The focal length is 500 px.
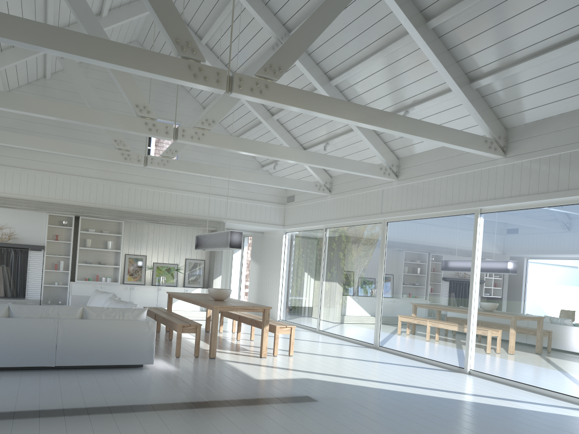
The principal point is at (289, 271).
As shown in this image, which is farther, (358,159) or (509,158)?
(358,159)

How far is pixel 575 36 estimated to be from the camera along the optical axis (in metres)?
5.26

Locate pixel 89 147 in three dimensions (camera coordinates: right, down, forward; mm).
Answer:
(-3536, -2187, 8794)

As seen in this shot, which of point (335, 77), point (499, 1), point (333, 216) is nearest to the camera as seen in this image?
point (499, 1)

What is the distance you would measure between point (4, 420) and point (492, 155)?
6412 mm

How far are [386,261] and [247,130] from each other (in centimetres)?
484

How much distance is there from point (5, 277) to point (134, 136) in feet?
13.6

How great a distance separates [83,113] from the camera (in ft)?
21.7

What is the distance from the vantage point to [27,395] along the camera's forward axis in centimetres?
452

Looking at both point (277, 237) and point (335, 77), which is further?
point (277, 237)

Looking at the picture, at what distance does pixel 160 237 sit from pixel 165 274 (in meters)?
0.96

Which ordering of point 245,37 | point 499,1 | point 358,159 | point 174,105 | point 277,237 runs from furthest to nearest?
point 277,237, point 174,105, point 358,159, point 245,37, point 499,1

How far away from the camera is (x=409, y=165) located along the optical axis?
28.5 feet

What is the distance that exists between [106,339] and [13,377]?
1.01 m

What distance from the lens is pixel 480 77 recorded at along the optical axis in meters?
6.43

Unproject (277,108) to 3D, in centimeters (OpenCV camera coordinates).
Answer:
(-25, -329, 1006)

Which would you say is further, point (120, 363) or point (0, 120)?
point (0, 120)

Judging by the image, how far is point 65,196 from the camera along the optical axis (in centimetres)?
1074

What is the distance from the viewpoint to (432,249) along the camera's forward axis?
8.06 metres

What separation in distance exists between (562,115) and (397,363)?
161 inches

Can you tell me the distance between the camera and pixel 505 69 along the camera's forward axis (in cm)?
603

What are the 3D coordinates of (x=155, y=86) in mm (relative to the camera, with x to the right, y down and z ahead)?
(-3100, -4285, 11507)

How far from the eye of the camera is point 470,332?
23.8ft
